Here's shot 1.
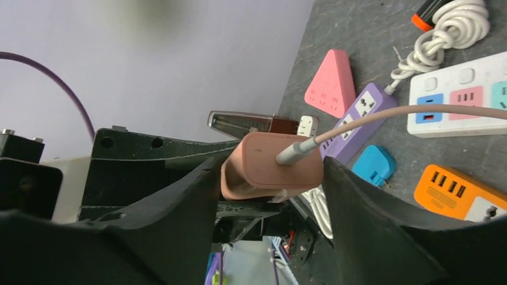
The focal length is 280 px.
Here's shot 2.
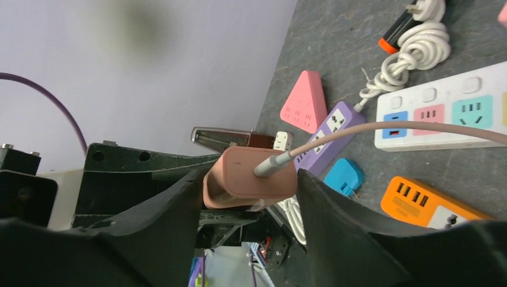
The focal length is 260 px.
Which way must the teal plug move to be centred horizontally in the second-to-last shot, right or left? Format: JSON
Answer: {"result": "left"}
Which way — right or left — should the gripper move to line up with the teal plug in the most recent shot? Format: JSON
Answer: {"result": "right"}
